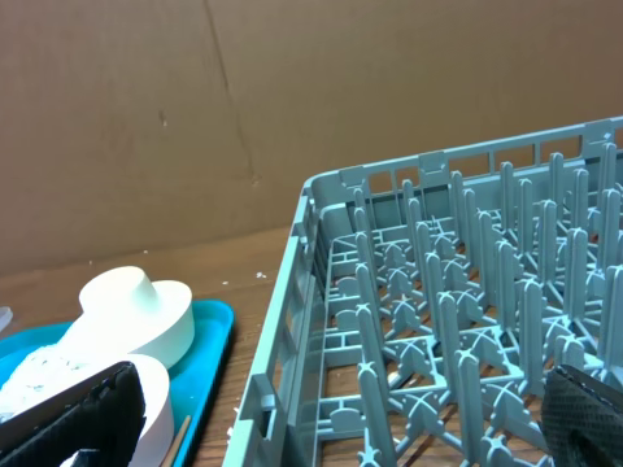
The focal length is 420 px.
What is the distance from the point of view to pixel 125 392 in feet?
0.299

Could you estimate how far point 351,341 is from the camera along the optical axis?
1.205 ft

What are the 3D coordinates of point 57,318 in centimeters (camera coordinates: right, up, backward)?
(-32.2, -10.8, -55.8)

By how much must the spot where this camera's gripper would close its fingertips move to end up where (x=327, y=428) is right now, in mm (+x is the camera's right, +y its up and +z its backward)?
(5, -97, -189)

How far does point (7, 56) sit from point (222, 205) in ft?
1.091

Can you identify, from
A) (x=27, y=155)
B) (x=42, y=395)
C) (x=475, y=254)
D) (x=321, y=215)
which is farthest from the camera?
(x=27, y=155)

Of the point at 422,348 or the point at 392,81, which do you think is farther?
the point at 392,81

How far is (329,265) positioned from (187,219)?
0.965 ft

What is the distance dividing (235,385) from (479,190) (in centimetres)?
33.8

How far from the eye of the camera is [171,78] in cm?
56.6

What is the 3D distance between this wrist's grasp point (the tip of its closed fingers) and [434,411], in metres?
0.183

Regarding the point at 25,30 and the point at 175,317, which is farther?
the point at 25,30

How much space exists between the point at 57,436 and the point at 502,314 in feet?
1.047

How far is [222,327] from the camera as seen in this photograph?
0.433 m

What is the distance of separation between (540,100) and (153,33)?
0.507 meters

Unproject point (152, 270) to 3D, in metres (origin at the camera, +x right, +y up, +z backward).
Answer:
(-0.228, -0.053, -0.624)

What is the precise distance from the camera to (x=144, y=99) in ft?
1.912

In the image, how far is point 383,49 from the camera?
0.526 metres

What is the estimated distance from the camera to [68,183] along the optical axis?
654mm

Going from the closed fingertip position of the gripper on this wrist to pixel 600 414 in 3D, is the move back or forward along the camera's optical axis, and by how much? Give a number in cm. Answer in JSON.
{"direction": "back", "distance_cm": 2.4}

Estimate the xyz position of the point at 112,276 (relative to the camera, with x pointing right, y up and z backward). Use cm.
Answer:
(-18.5, -4.1, -40.6)

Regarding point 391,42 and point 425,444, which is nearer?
point 425,444

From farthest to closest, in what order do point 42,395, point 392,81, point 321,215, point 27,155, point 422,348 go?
point 27,155 → point 392,81 → point 321,215 → point 42,395 → point 422,348

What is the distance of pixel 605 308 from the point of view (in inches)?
10.19

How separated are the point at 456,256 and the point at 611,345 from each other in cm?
18.1

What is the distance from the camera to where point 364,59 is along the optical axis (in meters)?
0.533

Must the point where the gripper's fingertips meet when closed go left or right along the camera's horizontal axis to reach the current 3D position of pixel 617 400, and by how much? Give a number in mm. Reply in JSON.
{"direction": "right", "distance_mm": 48}
